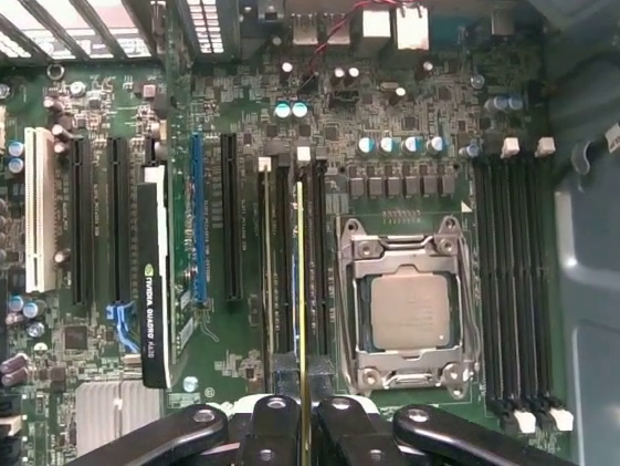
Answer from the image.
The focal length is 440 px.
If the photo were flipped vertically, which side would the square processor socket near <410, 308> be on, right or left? right
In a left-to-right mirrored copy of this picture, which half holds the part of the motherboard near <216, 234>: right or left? right
